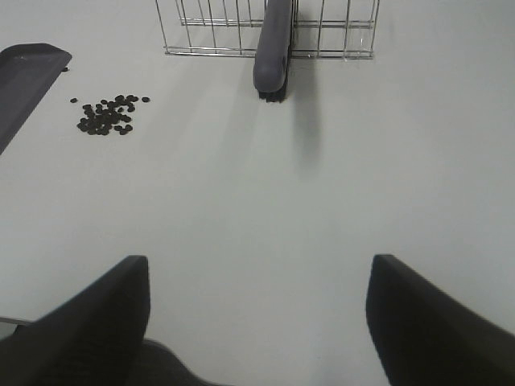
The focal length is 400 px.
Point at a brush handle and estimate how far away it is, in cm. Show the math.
Location: (270, 63)
Endpoints: (258, 43), (288, 47)
Apparent span = sqrt((288 - 258)**2 + (47 - 43)**2) = 30 px
Actual span ~ 2.7 cm
Depth = focal length * actual span / apparent span = 400 * 2.7 / 30 = 36.0 cm
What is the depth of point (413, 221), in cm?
39.3
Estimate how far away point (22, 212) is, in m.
0.428
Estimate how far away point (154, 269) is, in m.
0.377
